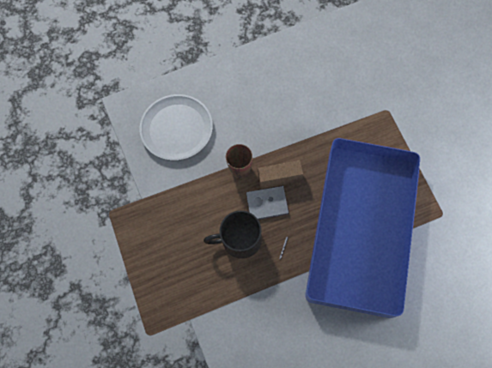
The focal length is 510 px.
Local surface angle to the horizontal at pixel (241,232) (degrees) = 0
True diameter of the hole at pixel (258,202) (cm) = 2.1
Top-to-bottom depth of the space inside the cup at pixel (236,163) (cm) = 7.5
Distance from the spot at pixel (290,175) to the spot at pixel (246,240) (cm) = 17.0
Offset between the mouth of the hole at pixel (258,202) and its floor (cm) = 0.5
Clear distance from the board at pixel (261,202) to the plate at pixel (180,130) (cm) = 14.3
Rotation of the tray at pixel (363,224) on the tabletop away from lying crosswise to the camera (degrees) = 78
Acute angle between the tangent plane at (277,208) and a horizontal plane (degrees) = 0
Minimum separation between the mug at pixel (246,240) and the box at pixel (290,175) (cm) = 7.9
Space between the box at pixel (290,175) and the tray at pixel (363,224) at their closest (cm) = 5.1
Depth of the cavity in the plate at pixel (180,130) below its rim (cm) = 1.3
